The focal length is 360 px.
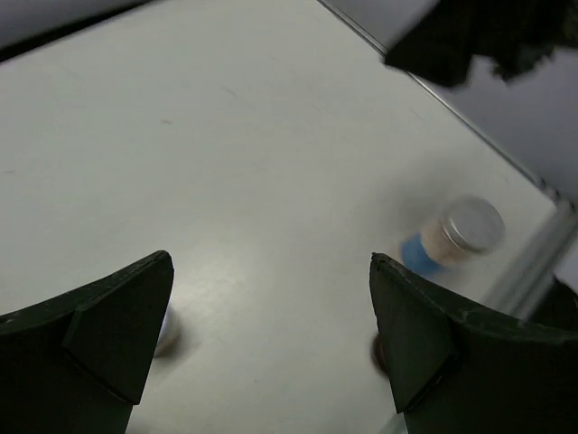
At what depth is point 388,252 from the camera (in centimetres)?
48.1

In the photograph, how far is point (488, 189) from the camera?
552mm

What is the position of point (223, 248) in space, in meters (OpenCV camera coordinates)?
(-0.074, 0.035, 0.448)

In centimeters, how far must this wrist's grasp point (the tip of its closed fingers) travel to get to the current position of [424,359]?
7.5

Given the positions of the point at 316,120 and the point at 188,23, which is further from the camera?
the point at 188,23

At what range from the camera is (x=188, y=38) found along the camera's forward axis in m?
0.579

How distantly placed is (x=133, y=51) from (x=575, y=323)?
0.755 metres

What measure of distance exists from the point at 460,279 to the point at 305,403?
265 millimetres

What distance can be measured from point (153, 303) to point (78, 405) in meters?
0.047

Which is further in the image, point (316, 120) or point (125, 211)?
point (316, 120)

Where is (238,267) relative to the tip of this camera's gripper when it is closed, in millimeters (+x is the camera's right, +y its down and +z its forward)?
(-49, 41, 292)

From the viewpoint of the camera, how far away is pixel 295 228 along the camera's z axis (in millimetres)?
474

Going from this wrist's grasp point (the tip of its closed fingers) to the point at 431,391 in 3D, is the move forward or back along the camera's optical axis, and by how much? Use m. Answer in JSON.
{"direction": "back", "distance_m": 0.063}

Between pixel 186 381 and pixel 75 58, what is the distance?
19.19 inches

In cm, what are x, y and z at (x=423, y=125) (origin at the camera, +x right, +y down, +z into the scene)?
(23.3, -15.7, 58.4)

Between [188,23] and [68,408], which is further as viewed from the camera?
[188,23]

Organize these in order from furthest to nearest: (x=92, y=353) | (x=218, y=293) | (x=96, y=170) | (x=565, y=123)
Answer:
(x=565, y=123) > (x=96, y=170) > (x=218, y=293) > (x=92, y=353)

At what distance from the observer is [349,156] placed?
1.754 ft

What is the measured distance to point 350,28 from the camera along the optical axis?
2.143 ft

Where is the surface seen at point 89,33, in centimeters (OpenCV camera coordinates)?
(-30.2, -29.4, 55.0)

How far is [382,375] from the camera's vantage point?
0.417 m

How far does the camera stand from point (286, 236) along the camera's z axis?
18.42 inches

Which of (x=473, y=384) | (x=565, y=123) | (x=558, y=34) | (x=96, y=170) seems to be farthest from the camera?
(x=565, y=123)

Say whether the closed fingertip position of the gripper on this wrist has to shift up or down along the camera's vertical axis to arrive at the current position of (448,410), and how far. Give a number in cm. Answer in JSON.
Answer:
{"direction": "down", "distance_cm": 2.5}

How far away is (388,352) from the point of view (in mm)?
121

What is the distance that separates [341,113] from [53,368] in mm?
551

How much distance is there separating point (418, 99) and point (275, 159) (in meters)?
0.290
